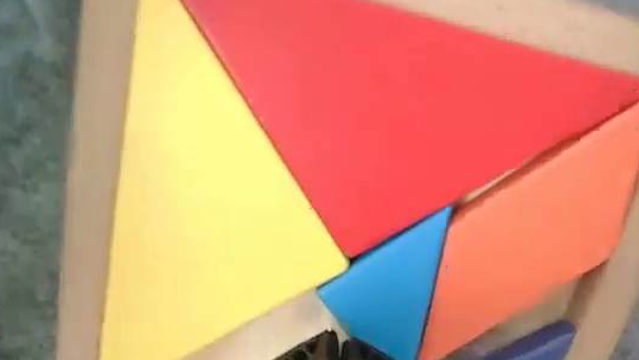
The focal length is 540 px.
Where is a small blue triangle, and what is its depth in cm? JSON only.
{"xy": [395, 295], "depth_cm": 12.4}
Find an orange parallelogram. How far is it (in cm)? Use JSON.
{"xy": [537, 234], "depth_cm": 11.8}
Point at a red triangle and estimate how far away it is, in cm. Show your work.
Pixel: (381, 111)
Endpoints: (346, 253), (416, 12)
Size in pixels = sqrt((416 - 346)^2 + (253 - 12)^2) = 251 px
Real size: about 5.1 cm
Distance = focal length * real size / size in pixels = 540 * 5.1 / 251 = 11.0 cm
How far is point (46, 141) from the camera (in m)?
0.120
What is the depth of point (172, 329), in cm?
12.8
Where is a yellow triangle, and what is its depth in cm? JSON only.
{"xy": [202, 217], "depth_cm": 11.8}
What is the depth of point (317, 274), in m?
0.122
